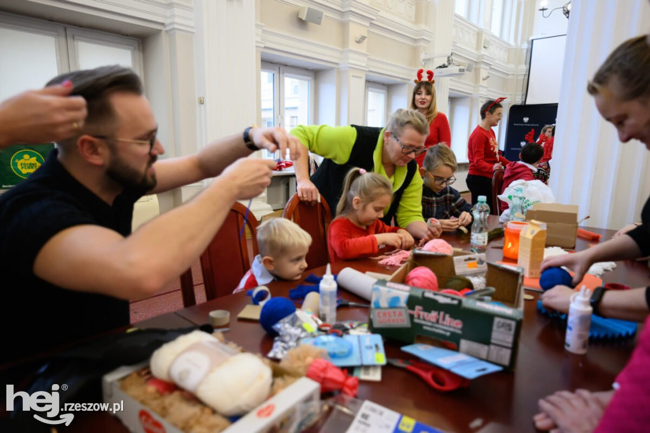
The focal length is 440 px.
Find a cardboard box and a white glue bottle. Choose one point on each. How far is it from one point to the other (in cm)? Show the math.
Cardboard box: pixel (452, 310), depth ≈ 91.1 cm
White glue bottle: pixel (578, 322), depth ≈ 99.2 cm
Offset in the image plane ≈ 31.1 cm
Depth offset = 99.2 − 91.1 = 8.1 cm
Distance = √(offset in the image plane² + depth offset²) = √(31.1² + 8.1²) = 32.1 cm
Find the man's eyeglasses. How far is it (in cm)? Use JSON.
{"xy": [131, 140], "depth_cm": 101.5}
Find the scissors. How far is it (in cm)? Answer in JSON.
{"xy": [432, 374], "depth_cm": 89.7}
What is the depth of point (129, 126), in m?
1.006
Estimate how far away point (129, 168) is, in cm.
104.1
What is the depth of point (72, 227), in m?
0.841
